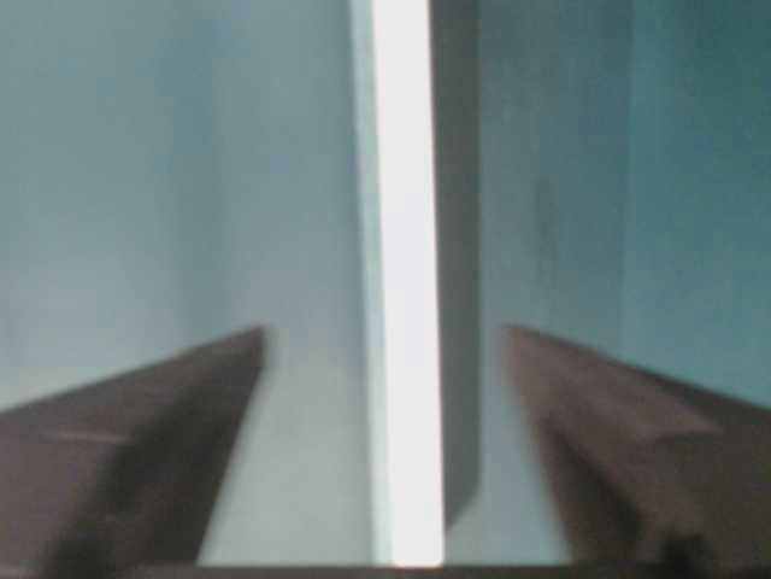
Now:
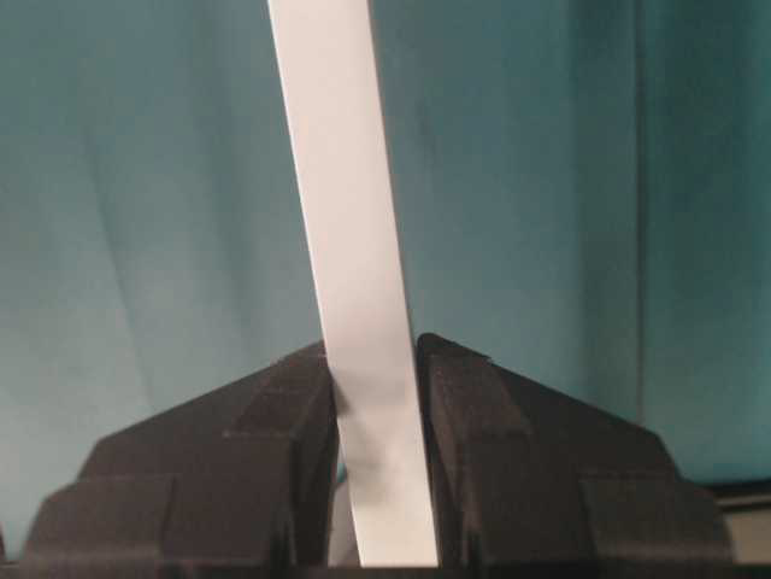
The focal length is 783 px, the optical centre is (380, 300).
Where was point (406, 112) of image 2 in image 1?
[518, 167]
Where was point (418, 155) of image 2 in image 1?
[531, 240]
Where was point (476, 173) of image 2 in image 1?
[628, 280]
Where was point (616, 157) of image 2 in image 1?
out of view
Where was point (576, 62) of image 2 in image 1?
out of view
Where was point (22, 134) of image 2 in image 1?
out of view
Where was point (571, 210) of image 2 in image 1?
out of view
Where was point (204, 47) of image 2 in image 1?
[178, 26]
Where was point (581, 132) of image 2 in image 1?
out of view
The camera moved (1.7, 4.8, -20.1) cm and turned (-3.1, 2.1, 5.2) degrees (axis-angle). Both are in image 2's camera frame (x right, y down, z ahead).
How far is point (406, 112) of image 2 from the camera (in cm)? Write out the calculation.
In image 1: (518, 167)
Lens distortion: small
With the camera's turn undone = (518, 167) rotated by (3.1, -2.1, -5.2) degrees = (475, 113)
Disparity in x = 475 - 406 = 69 px
Pixels from centre = 475 - 380 = 95 px
Depth = (focal length * move right - pixels from centre * move ahead) / disparity = (783 * 1.7 - 95 * (-20.1)) / 69 = (1331.1 - (-1909.5)) / 69 = 3240.6 / 69 = 47.0 cm
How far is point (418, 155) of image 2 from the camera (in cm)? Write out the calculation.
In image 1: (531, 240)
Lens distortion: small
With the camera's turn undone = (531, 240) rotated by (3.1, -2.1, -5.2) degrees = (494, 186)
Disparity in x = 494 - 418 = 76 px
Pixels from centre = 494 - 380 = 114 px
Depth = (focal length * move right - pixels from centre * move ahead) / disparity = (783 * 1.7 - 114 * (-20.1)) / 76 = (1331.1 - (-2291.4)) / 76 = 3622.5 / 76 = 47.7 cm
